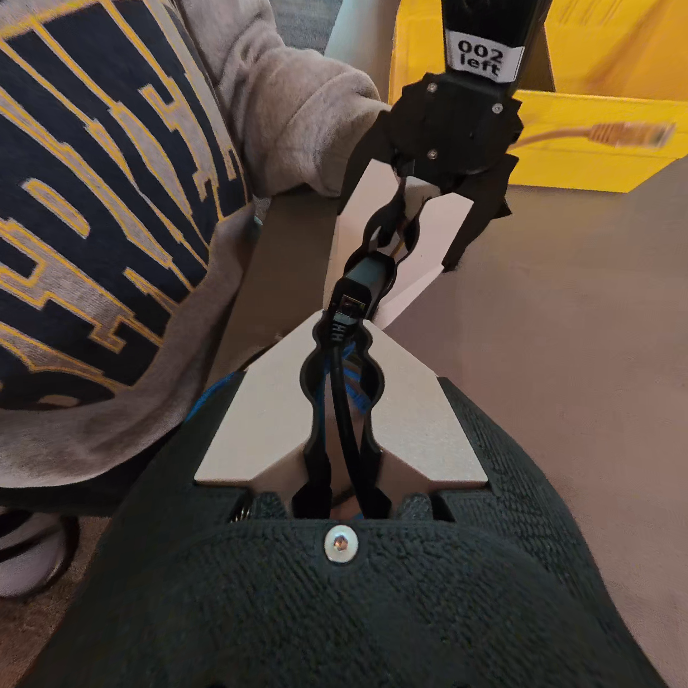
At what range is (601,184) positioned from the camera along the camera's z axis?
12.56 inches

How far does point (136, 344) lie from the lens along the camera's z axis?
0.744ft

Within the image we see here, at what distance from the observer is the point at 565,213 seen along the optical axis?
1.079 ft

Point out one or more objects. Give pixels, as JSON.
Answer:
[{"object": "black cord", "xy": [340, 391]}]

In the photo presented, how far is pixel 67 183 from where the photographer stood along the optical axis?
0.159 m

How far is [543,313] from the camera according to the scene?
29.5cm

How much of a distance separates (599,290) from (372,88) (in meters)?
0.304

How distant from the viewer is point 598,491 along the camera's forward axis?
0.812 feet

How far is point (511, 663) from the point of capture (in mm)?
38

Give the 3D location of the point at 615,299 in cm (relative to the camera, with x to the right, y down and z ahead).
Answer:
(28.2, -4.6, 29.9)

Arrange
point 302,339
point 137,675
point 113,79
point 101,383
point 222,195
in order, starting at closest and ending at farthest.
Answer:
point 137,675 < point 302,339 < point 113,79 < point 101,383 < point 222,195

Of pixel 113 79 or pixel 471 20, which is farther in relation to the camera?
pixel 113 79

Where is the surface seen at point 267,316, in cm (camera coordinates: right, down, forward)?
(-7.7, -2.7, 29.0)

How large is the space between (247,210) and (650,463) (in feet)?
1.470

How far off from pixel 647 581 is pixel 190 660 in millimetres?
355

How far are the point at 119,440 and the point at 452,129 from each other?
1.252 ft

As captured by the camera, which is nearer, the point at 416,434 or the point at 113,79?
the point at 416,434

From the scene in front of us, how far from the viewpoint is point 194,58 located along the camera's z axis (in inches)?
8.60
